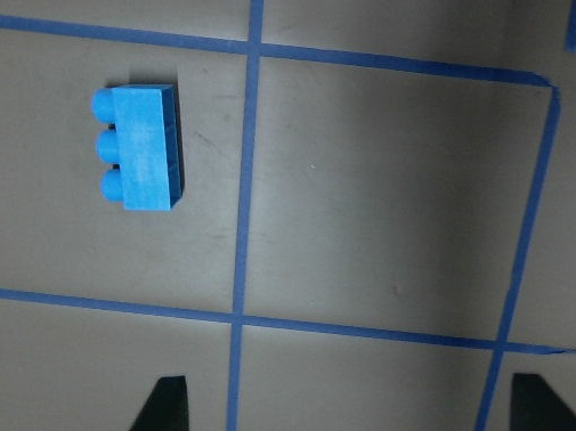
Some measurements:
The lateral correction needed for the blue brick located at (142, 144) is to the left.
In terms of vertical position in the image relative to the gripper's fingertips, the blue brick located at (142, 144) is further up.
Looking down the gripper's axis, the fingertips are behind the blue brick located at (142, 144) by 250 mm.
